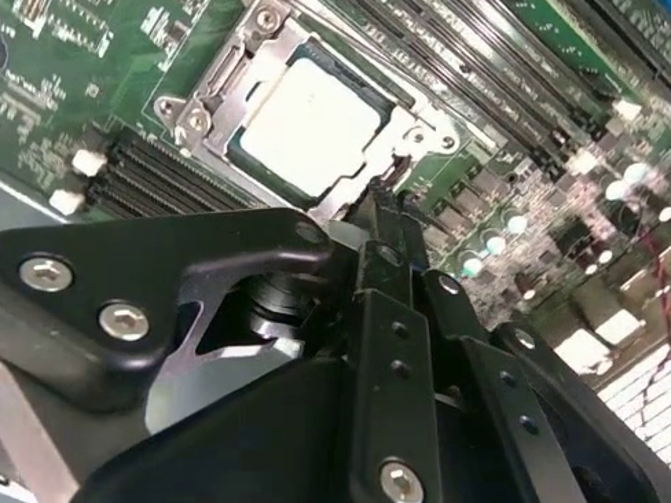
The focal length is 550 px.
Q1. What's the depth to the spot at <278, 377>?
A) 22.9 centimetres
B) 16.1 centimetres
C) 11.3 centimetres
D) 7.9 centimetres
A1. D

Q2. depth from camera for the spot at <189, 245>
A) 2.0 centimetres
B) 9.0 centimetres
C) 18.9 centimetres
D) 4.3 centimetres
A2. B

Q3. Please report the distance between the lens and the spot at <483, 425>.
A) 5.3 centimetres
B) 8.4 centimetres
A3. B

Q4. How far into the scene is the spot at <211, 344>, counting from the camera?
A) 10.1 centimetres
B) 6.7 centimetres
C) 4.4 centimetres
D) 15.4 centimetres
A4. A

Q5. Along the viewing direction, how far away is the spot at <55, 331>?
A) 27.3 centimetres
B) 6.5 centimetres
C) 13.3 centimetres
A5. B

